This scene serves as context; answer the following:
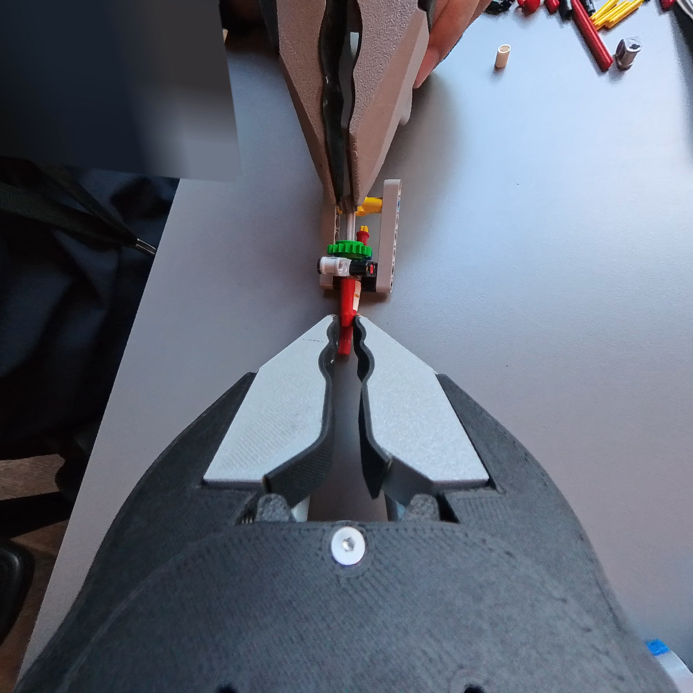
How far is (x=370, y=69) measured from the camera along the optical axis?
0.110 m

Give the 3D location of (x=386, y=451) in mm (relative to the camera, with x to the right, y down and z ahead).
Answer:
(10, 25, 70)

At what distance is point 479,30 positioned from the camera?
0.656 feet

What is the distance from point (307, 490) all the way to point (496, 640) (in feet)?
0.146

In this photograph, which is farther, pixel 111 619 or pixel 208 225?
pixel 208 225

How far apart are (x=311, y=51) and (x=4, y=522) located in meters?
0.488

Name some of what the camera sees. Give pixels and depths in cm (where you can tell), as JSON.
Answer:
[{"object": "green gear", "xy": [348, 248], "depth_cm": 13.5}, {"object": "yellow connector", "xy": [369, 204]}, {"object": "grey table", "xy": [525, 337], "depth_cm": 14.0}, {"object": "pale axle", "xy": [350, 225], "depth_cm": 14.0}, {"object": "red axle", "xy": [347, 304], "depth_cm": 14.3}, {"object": "beige bush", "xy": [502, 55], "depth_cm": 18.1}]

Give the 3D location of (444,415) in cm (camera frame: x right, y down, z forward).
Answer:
(2.7, 1.9, 8.1)

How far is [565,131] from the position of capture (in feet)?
0.541

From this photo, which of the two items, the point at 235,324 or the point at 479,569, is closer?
the point at 479,569

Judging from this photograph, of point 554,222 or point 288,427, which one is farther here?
point 554,222

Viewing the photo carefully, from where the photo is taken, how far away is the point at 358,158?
0.122m

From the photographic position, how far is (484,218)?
0.162 metres

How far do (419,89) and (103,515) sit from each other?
1.077ft

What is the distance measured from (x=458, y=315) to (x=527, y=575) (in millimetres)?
120

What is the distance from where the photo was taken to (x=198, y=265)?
7.79 inches

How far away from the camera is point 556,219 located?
152mm

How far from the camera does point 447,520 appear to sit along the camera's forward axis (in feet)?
0.199
